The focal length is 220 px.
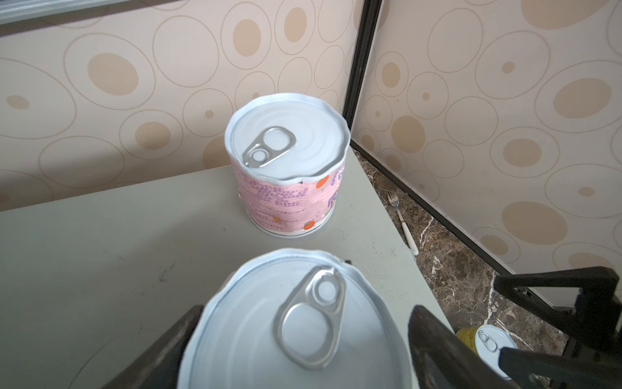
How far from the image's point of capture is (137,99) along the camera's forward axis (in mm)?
365

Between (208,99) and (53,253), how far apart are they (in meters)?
0.36

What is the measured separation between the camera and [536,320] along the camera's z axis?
45.8 cm

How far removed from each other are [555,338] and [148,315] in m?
0.70

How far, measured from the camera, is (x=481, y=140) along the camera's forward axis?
48.1cm

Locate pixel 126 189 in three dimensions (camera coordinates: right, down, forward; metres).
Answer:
(-0.150, -0.004, 0.179)

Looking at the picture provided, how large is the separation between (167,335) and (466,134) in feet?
2.02

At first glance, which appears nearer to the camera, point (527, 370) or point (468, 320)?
point (527, 370)

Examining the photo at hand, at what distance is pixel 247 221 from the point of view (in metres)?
0.17

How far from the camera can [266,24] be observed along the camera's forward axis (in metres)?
0.42

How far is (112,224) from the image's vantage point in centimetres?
16.2

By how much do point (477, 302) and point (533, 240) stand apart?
7.39 inches

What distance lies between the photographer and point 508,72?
396 millimetres

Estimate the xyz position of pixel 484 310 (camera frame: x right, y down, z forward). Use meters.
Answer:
(0.376, 0.232, 0.464)

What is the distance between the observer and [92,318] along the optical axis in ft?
0.42

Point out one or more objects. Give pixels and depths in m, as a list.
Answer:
- grey table (100, 252): 0.150 m

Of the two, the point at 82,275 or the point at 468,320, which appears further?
the point at 468,320

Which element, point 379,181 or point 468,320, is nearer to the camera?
point 468,320
